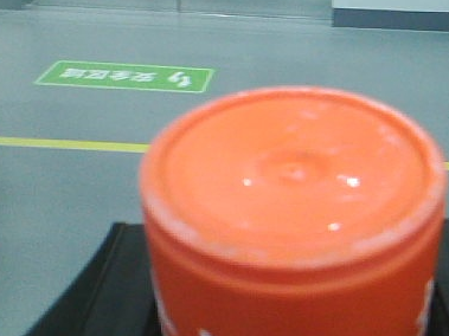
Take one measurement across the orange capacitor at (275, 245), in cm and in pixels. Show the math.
Actual span ≈ 4.0 cm
Endpoints: (148, 245), (438, 245)
Apparent span = 438 − 148 = 290 px
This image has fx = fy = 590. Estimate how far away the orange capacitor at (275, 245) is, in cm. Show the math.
Distance from the camera = focal length × actual span ÷ apparent span = 590 × 4.0 ÷ 290 = 8.1 cm
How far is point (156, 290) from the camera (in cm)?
8.6
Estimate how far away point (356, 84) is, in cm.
270.9
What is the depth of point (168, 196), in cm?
8.1
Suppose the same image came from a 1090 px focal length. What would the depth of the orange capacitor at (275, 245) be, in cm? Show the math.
Distance from the camera = focal length × actual span ÷ apparent span = 1090 × 4.0 ÷ 290 = 15.0 cm
